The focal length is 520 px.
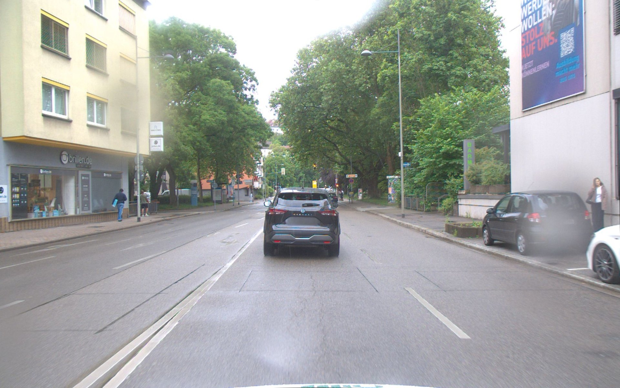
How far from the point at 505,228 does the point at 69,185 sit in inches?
867

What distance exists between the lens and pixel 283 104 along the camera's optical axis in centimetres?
5413

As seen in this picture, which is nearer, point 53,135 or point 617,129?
point 617,129

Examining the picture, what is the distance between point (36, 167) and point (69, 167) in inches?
106

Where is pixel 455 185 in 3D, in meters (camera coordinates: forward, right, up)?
(28.11, 7.57, 0.26)

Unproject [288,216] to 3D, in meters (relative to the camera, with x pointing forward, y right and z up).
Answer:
(11.53, -0.58, -0.53)

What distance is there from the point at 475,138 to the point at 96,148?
71.1 feet

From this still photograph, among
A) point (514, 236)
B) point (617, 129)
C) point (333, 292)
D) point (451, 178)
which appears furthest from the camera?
point (451, 178)

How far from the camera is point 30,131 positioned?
2187 centimetres

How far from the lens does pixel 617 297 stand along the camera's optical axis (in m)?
7.62

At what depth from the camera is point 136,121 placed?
3213cm

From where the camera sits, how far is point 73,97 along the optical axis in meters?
25.1

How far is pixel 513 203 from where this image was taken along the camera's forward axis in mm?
13372

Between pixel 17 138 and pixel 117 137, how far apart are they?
7.83 metres

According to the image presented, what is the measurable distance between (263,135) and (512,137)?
31.1m

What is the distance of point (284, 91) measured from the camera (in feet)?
193

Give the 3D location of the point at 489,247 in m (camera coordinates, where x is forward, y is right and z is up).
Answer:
(13.99, 4.67, -1.44)

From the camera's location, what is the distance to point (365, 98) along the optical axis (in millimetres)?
61189

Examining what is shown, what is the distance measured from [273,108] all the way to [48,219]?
38.4m

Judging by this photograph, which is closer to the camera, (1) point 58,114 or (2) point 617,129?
(2) point 617,129

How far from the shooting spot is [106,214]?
2992cm

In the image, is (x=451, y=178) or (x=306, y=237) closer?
(x=306, y=237)

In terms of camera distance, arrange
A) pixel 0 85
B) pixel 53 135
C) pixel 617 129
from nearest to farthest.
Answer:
pixel 617 129 → pixel 0 85 → pixel 53 135
